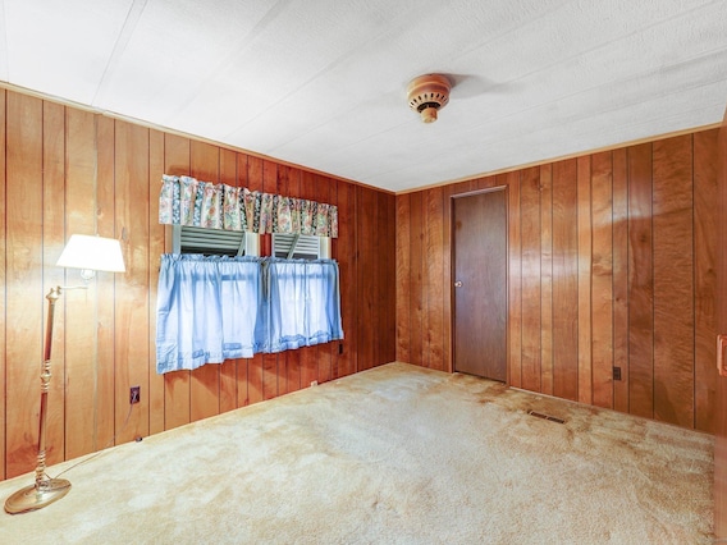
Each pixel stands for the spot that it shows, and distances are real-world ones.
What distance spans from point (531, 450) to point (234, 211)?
114 inches

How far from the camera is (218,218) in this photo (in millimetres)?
2652

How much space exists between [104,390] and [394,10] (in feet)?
9.22

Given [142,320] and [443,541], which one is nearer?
[443,541]

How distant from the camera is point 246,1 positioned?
4.24 feet

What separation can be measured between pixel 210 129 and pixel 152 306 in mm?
1412

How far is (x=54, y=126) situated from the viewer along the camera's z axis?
2.00m

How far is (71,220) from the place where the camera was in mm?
2064

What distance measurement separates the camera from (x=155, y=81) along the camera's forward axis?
1819 mm

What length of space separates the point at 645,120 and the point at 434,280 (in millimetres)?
2384

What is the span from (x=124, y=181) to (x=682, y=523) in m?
3.77

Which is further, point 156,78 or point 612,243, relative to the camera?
point 612,243

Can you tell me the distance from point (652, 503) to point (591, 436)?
0.71 meters

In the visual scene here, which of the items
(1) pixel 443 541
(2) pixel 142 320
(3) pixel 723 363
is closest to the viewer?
(3) pixel 723 363

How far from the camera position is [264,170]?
9.95 feet

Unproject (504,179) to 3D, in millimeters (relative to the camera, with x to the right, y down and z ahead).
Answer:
(1513, -998, 3482)

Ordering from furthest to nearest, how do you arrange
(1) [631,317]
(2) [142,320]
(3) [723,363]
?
(1) [631,317]
(2) [142,320]
(3) [723,363]

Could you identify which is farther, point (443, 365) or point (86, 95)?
point (443, 365)

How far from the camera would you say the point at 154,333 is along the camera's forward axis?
2382mm

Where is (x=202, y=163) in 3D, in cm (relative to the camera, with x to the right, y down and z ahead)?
(-133, -91, 264)

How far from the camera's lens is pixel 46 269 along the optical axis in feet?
6.50

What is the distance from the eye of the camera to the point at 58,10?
1.32 m

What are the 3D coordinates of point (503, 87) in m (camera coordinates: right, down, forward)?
(0.82, -1.09, 1.92)
